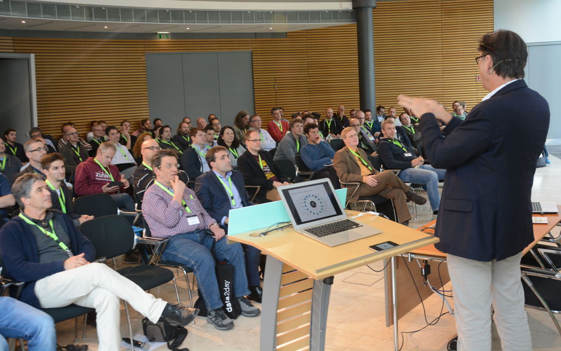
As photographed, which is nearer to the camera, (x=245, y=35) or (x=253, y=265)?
(x=253, y=265)

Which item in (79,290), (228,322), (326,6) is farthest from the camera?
(326,6)

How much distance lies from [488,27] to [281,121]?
7510 mm

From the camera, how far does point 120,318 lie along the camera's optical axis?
3.45 meters

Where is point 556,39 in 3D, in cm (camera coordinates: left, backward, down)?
(-827, -1338, -407)

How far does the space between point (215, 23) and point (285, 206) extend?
8.57 m

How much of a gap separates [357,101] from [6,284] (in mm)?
11803

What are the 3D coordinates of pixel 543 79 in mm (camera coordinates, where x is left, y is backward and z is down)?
(-8107, -13773, -2969)

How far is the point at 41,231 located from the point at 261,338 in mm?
1656

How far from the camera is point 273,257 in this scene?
81.4 inches

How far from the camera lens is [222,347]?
2898mm

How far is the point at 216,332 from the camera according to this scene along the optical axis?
3141 mm

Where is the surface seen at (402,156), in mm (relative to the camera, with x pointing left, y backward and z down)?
(-1659, -6086, -261)

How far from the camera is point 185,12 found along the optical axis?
950 cm

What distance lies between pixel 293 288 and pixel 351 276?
6.29ft

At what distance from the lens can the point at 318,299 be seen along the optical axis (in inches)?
86.9

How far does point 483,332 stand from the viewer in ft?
6.55

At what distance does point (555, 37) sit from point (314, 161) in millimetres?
11212

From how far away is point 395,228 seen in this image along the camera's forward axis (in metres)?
2.22

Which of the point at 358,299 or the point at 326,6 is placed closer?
the point at 358,299

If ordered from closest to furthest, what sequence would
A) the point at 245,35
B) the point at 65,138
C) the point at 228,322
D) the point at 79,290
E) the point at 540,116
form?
the point at 540,116, the point at 79,290, the point at 228,322, the point at 65,138, the point at 245,35

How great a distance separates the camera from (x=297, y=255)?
184 centimetres

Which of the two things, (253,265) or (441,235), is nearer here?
(441,235)
